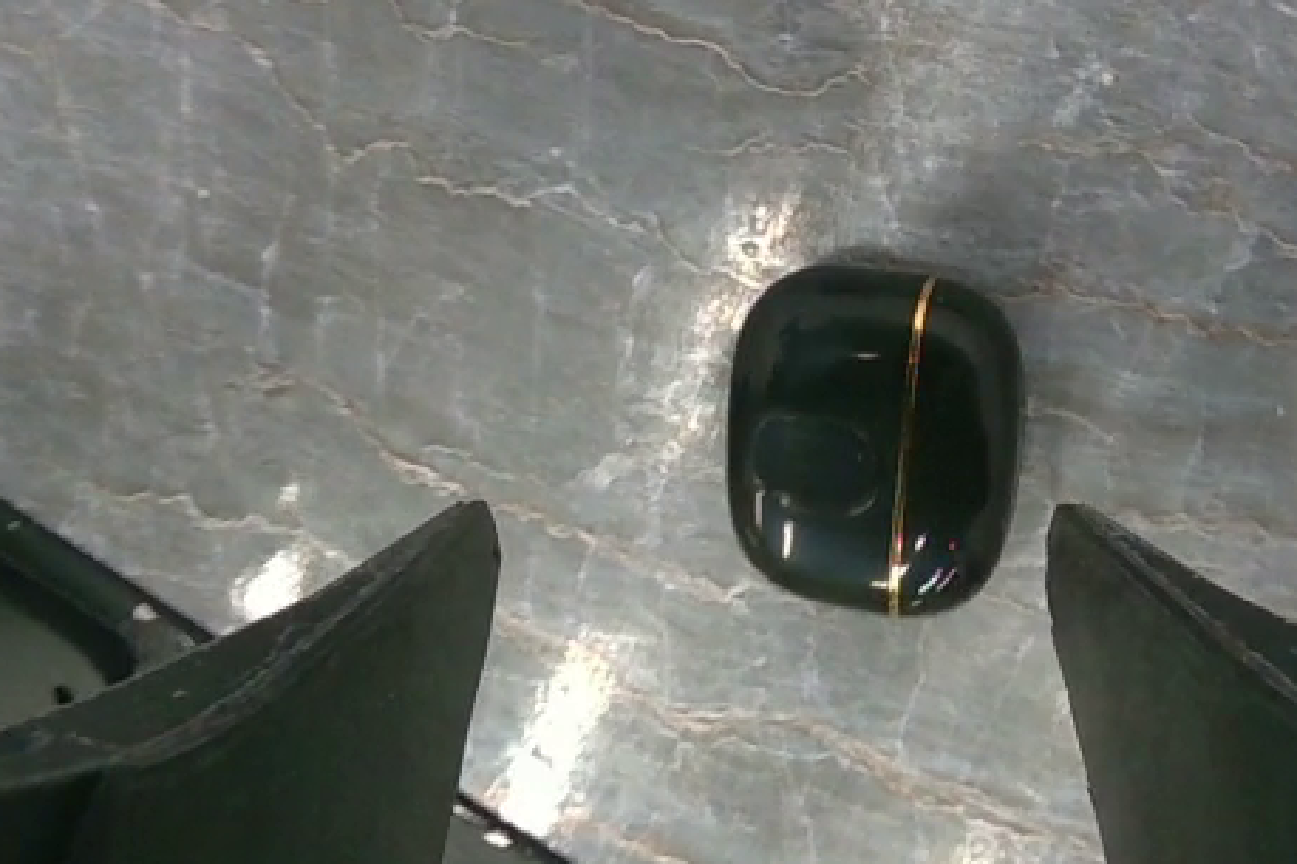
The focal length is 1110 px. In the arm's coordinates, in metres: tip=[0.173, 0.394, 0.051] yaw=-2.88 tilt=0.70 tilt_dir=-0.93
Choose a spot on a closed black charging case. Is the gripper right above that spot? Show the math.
Closed black charging case: at (876, 437)
Going straight down, the gripper lands at: (803, 494)
Gap right in the picture ≈ 0.012 m
Gap up in the picture ≈ 0.010 m
Picture right, in the arm's axes = (cos(yaw), sin(yaw)) = (cos(-2.88), sin(-2.88)) = (-0.966, -0.259)
Picture up, in the arm's axes = (-sin(yaw), cos(yaw)) = (0.259, -0.966)
Move = gap right × picture right + gap up × picture up = 0.012 × (-0.966, -0.259) + 0.010 × (0.259, -0.966) = (-0.009, -0.013) m
Target = tip + move = (0.173, 0.394) + (-0.009, -0.013) = (0.164, 0.381) m
Length of the move = √((-0.009)² + (-0.013)²) = 0.016 m
Lined up (within 0.02 m)? 0.016 < 0.02, so yes
